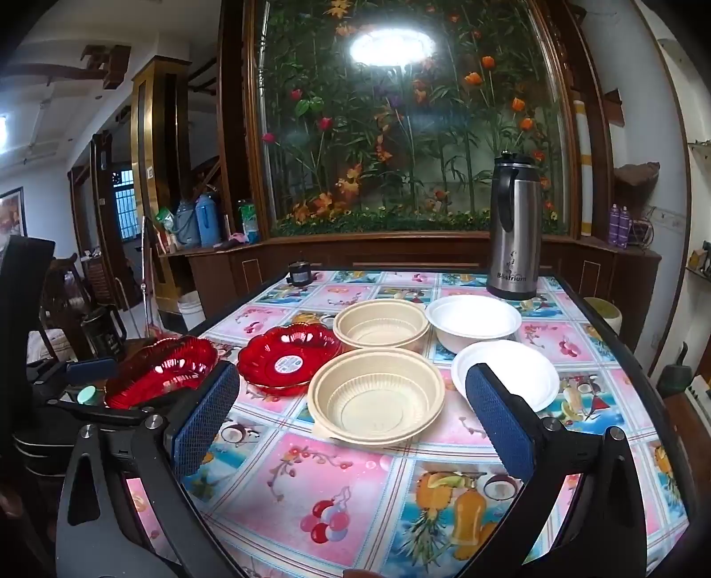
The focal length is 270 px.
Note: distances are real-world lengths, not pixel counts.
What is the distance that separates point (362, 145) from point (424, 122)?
1.103 feet

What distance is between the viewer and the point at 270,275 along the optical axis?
5.371 ft

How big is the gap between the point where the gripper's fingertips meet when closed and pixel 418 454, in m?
0.168

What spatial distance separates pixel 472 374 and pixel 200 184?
88.96 inches

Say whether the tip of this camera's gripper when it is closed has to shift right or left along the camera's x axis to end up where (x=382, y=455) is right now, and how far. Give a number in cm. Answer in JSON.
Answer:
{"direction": "right", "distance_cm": 2.8}

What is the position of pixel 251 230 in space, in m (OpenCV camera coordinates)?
(-0.599, -0.358, 1.539)

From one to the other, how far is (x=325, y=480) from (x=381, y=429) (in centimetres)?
8.3

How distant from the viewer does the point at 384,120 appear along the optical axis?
1.175m

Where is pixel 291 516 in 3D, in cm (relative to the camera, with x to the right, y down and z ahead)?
(-5.1, 19.1, 17.0)

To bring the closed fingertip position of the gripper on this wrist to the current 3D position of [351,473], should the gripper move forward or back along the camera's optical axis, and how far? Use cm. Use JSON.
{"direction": "forward", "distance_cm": 8.5}

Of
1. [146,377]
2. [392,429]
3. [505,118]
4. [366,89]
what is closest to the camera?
[392,429]

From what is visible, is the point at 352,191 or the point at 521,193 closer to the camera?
the point at 521,193

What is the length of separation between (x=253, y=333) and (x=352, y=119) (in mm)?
1217

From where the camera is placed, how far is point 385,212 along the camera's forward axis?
1.392 m

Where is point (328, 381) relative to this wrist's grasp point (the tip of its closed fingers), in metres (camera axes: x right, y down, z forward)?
(-0.028, 0.066, 0.170)

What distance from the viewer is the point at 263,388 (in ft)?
1.127

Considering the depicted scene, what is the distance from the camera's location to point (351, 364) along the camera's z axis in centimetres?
32.3

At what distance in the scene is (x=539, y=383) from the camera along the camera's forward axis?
25.4 cm

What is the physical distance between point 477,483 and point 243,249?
5.204ft

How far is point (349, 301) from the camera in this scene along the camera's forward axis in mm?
586

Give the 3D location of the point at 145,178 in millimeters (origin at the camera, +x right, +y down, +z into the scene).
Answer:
(-1667, -906, 1616)

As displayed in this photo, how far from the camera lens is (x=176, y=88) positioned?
1501mm

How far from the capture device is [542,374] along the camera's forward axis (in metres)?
0.257

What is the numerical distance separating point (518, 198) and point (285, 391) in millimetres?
517

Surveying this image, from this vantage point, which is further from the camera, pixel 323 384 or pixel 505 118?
pixel 505 118

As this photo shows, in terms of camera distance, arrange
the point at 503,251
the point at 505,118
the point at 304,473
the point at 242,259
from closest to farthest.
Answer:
the point at 304,473
the point at 503,251
the point at 505,118
the point at 242,259
